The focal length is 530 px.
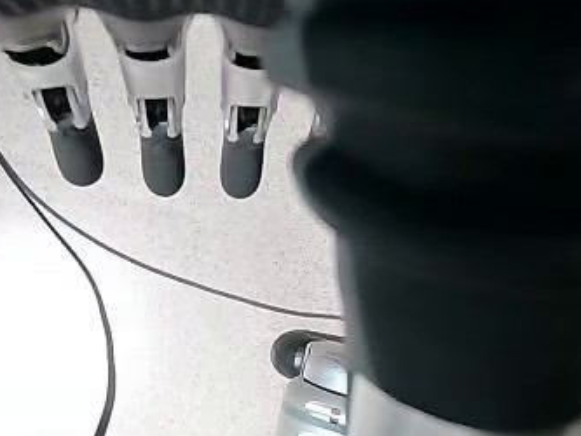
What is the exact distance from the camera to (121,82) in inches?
26.12

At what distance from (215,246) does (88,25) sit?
0.306 m

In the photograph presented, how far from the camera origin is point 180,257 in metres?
0.625

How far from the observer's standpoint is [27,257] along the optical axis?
602 millimetres

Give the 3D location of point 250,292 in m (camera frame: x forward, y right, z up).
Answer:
(0.625, -0.048, -0.085)

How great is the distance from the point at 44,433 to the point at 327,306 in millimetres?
369

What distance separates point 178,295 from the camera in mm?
615

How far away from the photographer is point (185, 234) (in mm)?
632

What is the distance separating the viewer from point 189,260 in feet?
2.052

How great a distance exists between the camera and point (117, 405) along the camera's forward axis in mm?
579

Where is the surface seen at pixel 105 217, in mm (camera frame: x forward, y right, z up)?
(625, -222, 5)

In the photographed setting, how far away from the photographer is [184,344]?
1.977 ft

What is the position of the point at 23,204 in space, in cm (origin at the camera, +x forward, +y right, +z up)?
(61.4, -32.0, 2.0)

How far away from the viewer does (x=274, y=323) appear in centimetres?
62.0

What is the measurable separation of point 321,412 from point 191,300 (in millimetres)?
327
